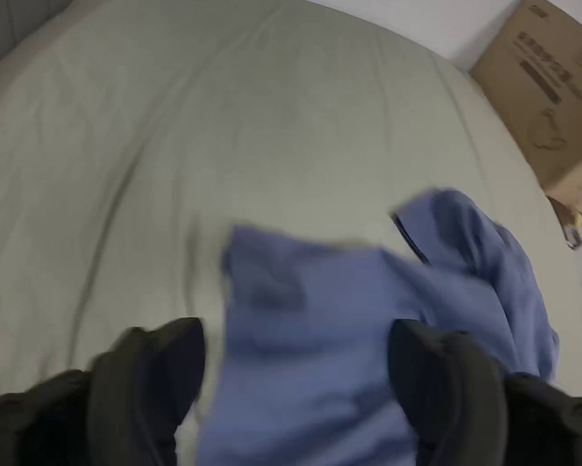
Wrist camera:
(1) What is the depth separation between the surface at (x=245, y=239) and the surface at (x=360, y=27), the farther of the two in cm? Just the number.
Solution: 33.0
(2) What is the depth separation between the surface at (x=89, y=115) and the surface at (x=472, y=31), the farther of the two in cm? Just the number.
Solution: 34.8
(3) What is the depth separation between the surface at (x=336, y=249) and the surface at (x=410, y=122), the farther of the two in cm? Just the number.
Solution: 13.4
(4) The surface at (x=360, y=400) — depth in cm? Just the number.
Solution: 18.0
